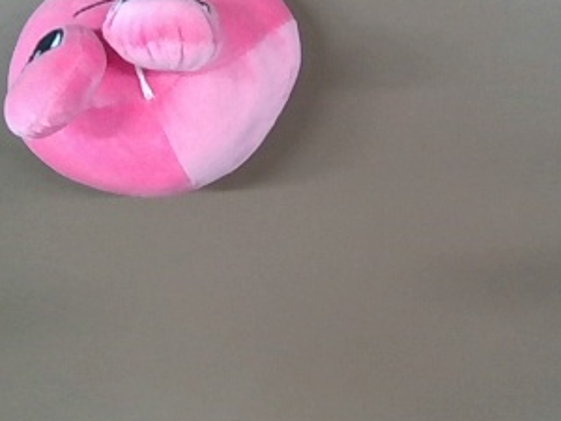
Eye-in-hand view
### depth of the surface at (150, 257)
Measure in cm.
57.6 centimetres

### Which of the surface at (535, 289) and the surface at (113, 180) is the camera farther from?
the surface at (535, 289)

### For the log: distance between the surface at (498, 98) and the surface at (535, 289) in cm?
15.7 centimetres

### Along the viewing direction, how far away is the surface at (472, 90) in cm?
52.4 centimetres

